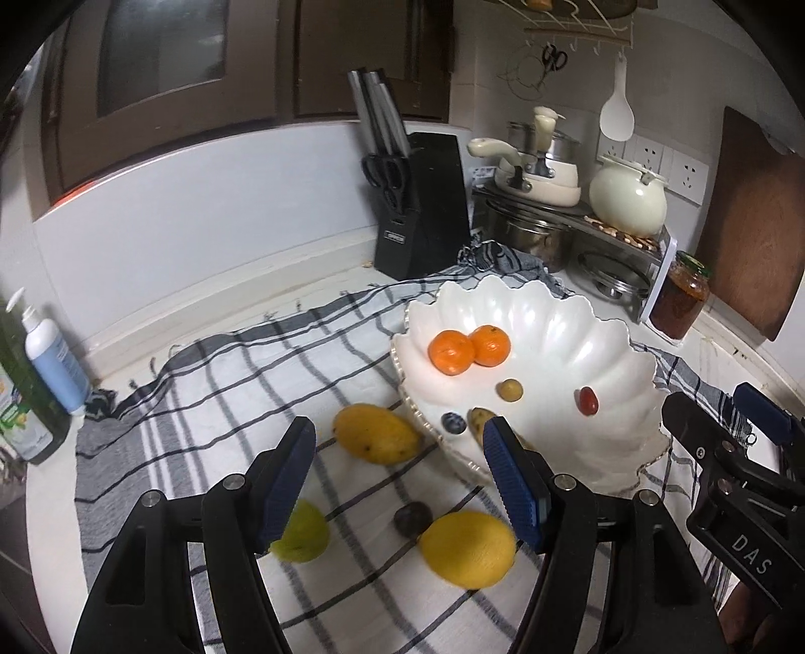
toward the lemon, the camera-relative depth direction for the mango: closer
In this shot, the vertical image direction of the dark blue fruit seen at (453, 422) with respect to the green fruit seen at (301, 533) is up.
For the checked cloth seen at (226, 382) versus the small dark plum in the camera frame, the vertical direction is up.
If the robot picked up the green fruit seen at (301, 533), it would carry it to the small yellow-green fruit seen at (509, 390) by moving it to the right in the frame.
